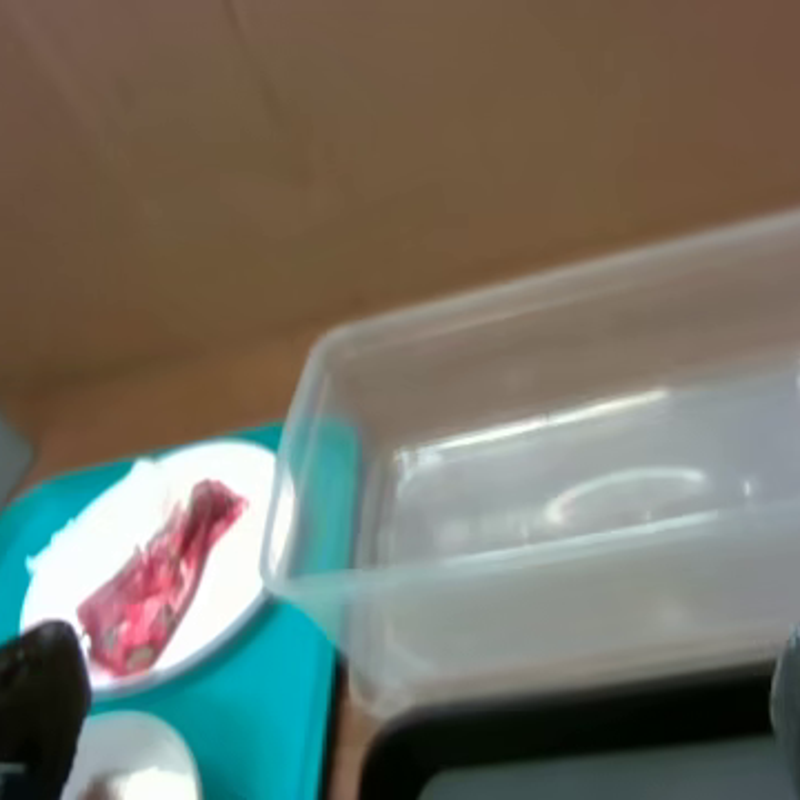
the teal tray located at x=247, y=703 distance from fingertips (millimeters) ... 321
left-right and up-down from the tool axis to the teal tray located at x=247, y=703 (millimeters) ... left: 95; down: 230
